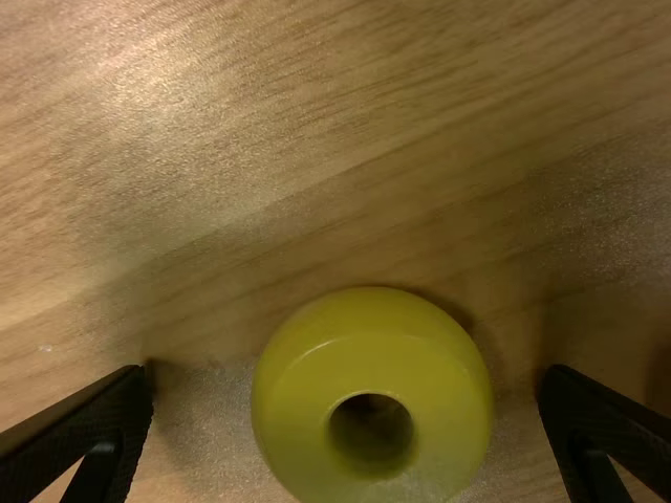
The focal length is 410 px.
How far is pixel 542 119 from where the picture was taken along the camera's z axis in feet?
0.27

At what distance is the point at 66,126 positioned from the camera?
0.269 ft

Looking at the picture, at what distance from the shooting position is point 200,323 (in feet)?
0.30

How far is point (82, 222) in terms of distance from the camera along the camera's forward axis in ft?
0.28

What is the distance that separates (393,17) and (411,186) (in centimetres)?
3.2

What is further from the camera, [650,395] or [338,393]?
[650,395]

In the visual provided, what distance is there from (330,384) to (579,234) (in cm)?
6.0

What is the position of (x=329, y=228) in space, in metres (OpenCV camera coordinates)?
(-0.002, -0.004, 0.087)

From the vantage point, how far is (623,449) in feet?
0.21

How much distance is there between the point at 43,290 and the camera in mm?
91

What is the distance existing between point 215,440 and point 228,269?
45mm

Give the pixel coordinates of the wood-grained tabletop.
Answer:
(262, 188)

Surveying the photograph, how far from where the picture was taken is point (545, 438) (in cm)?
9.9

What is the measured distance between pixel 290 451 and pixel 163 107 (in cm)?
7.1

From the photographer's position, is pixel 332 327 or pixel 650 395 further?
pixel 650 395

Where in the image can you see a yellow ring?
(304, 410)

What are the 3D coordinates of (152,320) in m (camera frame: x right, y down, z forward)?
(-0.042, 0.016, 0.092)

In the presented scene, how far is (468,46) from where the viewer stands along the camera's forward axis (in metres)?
0.08
